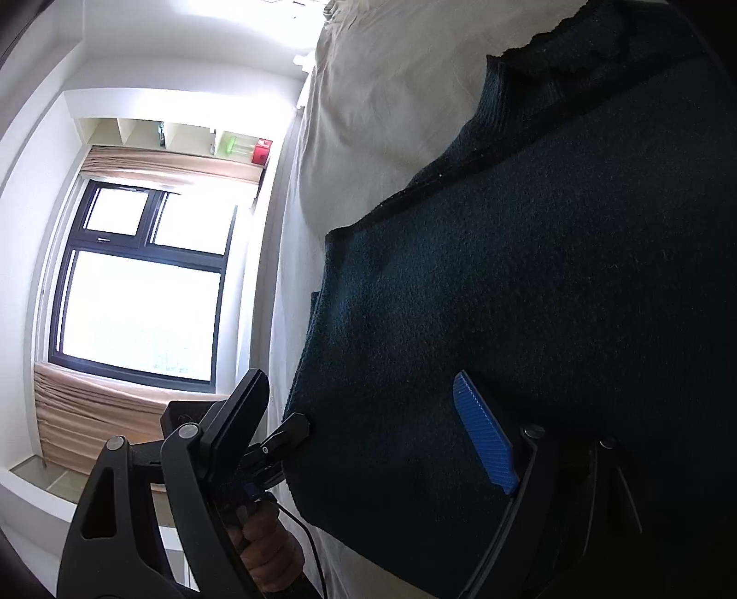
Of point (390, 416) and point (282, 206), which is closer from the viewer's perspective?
point (390, 416)

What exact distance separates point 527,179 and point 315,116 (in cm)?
51.4

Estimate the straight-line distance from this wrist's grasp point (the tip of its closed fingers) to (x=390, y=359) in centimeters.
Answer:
2.9

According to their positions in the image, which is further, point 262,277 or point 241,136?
point 241,136

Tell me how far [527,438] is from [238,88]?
195.1cm

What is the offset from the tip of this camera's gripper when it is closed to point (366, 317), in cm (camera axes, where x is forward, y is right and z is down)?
(4.9, 0.1, -2.3)

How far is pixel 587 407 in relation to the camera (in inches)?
2.66

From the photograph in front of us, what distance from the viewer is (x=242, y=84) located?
1.286m

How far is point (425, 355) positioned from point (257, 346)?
1.085 meters

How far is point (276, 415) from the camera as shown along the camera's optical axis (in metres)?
0.381

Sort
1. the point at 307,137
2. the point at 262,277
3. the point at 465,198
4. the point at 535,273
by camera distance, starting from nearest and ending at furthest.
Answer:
1. the point at 535,273
2. the point at 465,198
3. the point at 307,137
4. the point at 262,277

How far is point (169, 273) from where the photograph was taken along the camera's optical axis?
5.703 ft

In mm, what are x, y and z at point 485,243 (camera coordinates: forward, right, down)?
(117, 54, -23)

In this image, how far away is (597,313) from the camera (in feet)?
0.232

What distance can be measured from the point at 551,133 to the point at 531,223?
45mm

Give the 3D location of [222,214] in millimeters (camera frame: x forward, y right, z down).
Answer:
(1993, -1109, -636)

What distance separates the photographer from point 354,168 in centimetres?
26.8

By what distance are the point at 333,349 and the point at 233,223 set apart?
217.8 cm

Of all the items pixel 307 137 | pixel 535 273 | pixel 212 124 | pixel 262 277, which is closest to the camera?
pixel 535 273

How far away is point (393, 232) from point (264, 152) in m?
2.039

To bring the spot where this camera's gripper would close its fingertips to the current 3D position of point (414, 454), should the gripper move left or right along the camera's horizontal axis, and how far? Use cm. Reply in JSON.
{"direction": "right", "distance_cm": 2.4}

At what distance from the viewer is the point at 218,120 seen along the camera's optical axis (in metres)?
1.402

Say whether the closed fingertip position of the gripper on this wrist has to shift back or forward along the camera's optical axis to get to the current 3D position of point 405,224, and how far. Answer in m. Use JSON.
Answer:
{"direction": "forward", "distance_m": 0.039}

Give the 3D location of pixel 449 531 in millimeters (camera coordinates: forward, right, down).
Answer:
(94, 40, 109)

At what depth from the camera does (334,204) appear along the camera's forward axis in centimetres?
29.8

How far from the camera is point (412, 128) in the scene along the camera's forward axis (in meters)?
0.188
